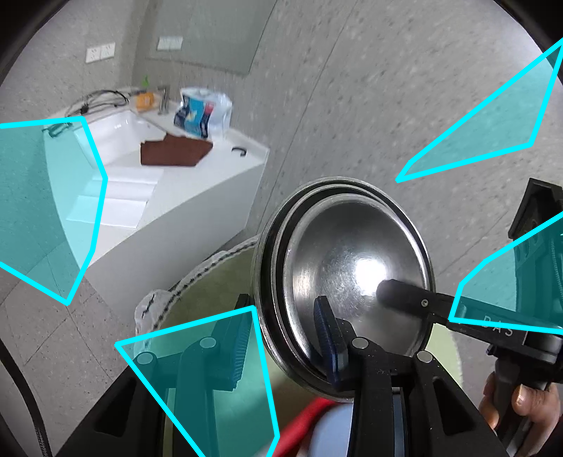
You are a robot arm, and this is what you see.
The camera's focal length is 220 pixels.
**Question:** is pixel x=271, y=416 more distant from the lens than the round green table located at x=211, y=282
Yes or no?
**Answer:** No.

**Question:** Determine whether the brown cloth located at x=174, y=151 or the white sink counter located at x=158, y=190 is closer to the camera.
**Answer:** The white sink counter.

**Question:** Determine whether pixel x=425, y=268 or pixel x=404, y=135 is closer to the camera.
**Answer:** Pixel x=425, y=268.

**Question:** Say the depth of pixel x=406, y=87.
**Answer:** 32.0 cm.

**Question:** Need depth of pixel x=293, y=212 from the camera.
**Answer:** 13.2 cm.

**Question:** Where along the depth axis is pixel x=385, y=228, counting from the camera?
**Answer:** 16.9 cm.

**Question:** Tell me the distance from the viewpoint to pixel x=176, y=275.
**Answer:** 67.7 cm.

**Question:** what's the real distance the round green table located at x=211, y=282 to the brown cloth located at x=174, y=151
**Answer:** 50.6 cm.

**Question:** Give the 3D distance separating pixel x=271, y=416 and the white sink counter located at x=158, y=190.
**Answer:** 54.9 cm.

